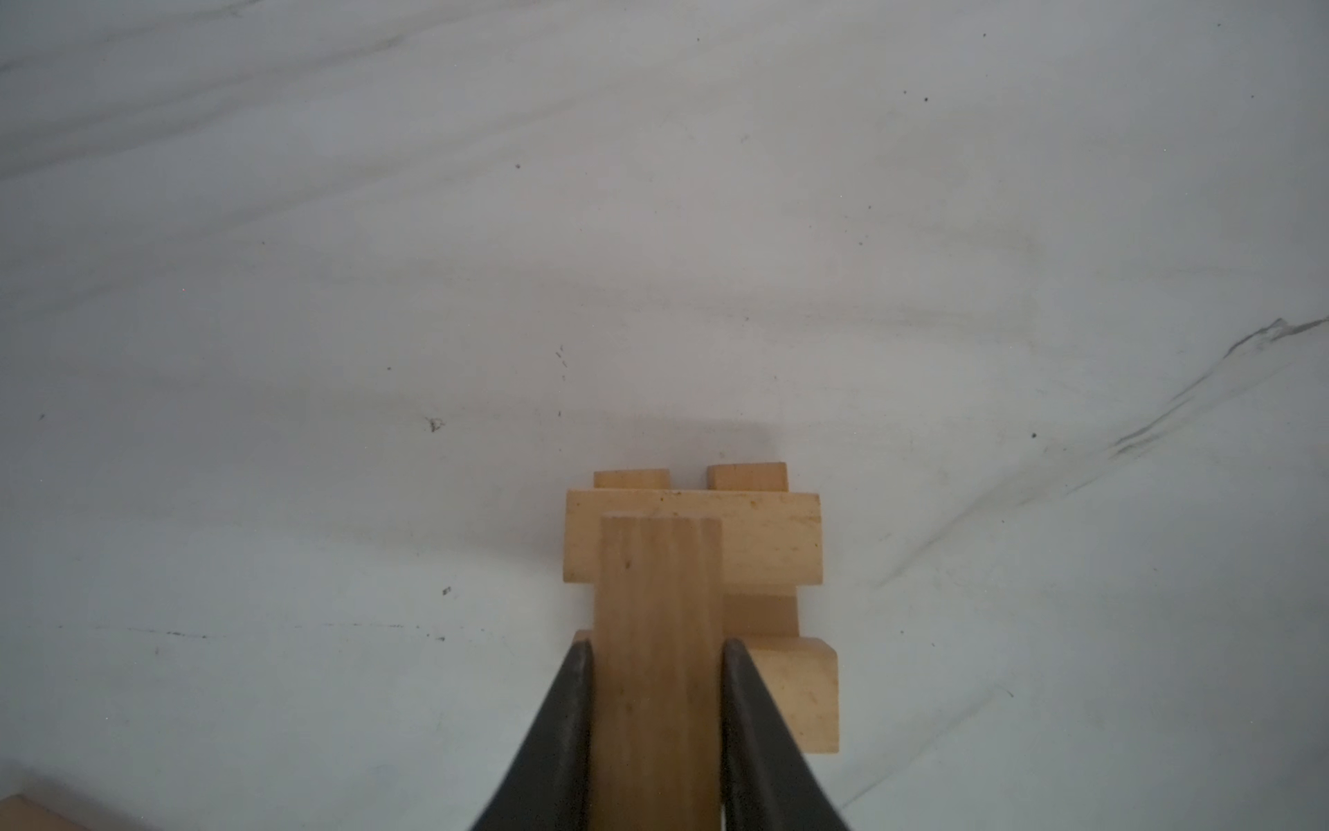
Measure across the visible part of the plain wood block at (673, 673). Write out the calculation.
True size ≈ 2.2 cm
Edge pixels: (593, 672), (719, 674)
Apparent size = sqrt((719 - 593)^2 + (674 - 672)^2) = 126 px
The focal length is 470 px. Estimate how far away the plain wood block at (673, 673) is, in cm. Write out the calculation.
Distance = focal length * true size / apparent size = 470 * 2.2 / 126 = 8.2 cm
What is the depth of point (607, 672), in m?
0.081
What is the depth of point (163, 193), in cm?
17.3
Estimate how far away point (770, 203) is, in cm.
18.5
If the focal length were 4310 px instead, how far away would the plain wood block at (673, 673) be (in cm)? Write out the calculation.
Distance = focal length * true size / apparent size = 4310 * 2.2 / 126 = 75.3 cm
